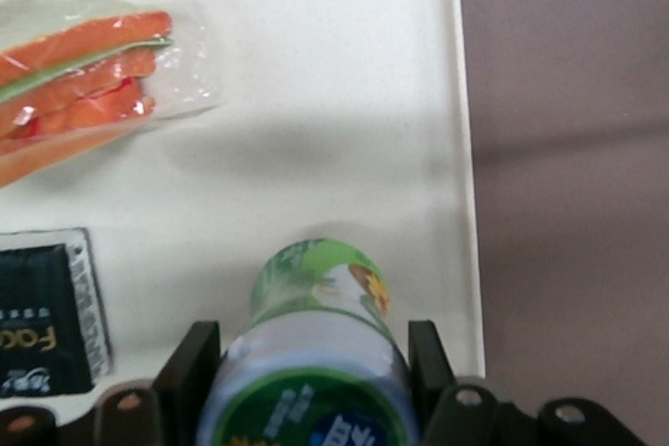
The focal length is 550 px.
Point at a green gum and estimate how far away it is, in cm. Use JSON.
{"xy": [312, 359], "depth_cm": 12.2}
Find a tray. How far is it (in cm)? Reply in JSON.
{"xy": [360, 26], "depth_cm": 23.8}
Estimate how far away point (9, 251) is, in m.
0.236
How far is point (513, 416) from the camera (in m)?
0.106
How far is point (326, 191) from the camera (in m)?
0.253
